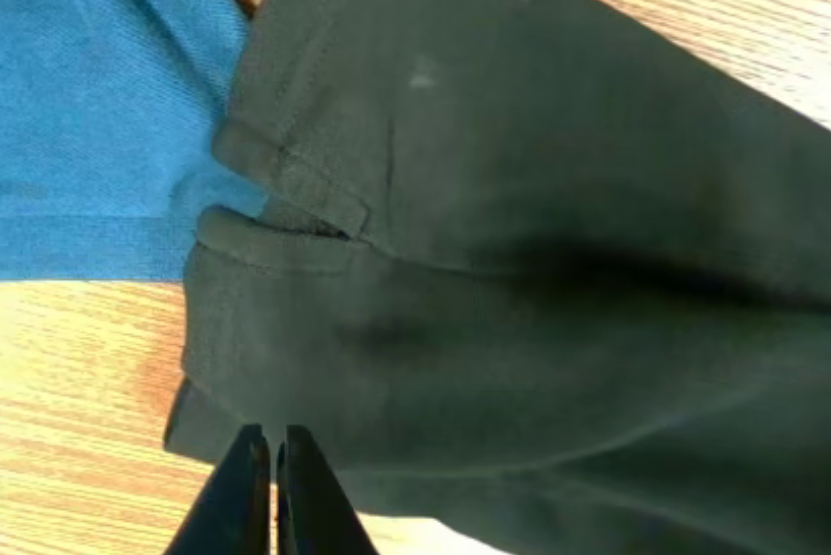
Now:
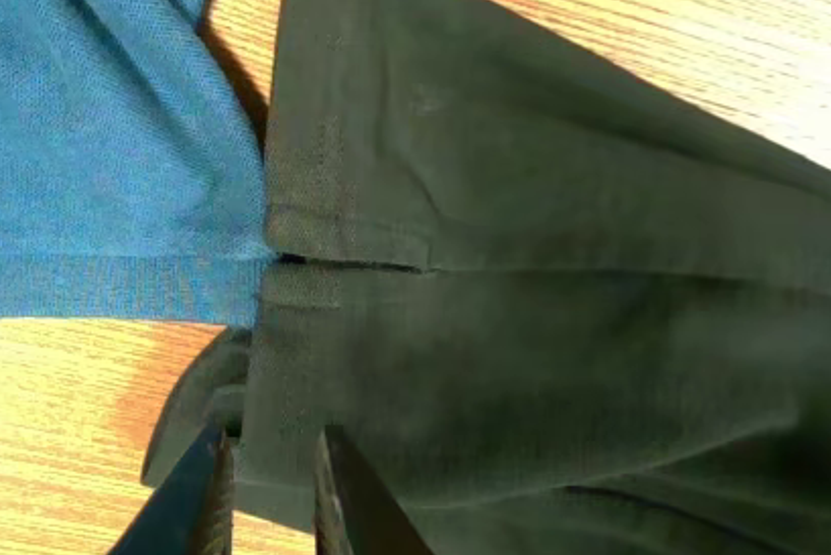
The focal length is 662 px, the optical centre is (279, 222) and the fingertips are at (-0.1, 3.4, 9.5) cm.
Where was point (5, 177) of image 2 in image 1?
[26, 136]
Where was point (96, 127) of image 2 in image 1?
[121, 82]
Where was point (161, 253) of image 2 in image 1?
[186, 213]
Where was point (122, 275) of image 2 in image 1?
[145, 237]
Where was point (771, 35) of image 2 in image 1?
out of view
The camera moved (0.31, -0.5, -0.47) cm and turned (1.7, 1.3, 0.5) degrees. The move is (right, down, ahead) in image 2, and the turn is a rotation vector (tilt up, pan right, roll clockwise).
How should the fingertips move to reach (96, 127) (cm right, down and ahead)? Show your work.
In image 1: (121, 82)
Lens distortion: small
Corrected for the turn = (121, 82) rotated by (-1.7, -1.3, -0.5) degrees = (105, 103)
Parallax in y = 103 - 127 = -24 px
Pixels from centre = 103 - 222 = -119 px
Depth = (focal length * move down - pixels from centre * move ahead) / parallax = (662 * (-0.5) - (-119) * (-0.47)) / (-24) = (-331 - 55.93) / (-24) = -386.93 / (-24) = 16.1 cm
Right of the camera = (x - centre x) * depth / focal length = (96 - 279) * 16.1 / 662 = -4.5 cm
Down from the camera = (y - centre y) * depth / focal length = (127 - 222) * 16.1 / 662 = -2.3 cm
From the fingertips = (right, down, depth) - fingertips = (-4.5, -2.3, 16.1) - (-0.1, 3.4, 9.5) = (-4.4, -5.7, 6.6) cm
Between the fingers? no
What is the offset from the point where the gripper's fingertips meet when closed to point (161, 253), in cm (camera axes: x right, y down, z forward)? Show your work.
In image 1: (186, 213)
Lens distortion: small
Corrected for the turn = (186, 213) rotated by (-1.7, -1.3, -0.5) degrees = (171, 234)
Parallax in y = 234 - 253 = -19 px
Pixels from centre = 234 - 222 = 12 px
Depth = (focal length * move down - pixels from centre * move ahead) / parallax = (662 * (-0.5) - 12 * (-0.47)) / (-19) = (-331 - (-5.64)) / (-19) = -325.36 / (-19) = 17.1 cm
Right of the camera = (x - centre x) * depth / focal length = (161 - 279) * 17.1 / 662 = -3.0 cm
Down from the camera = (y - centre y) * depth / focal length = (253 - 222) * 17.1 / 662 = 0.8 cm
From the fingertips = (right, down, depth) - fingertips = (-3.0, 0.8, 17.1) - (-0.1, 3.4, 9.5) = (-2.9, -2.6, 7.6) cm
Between the fingers? no
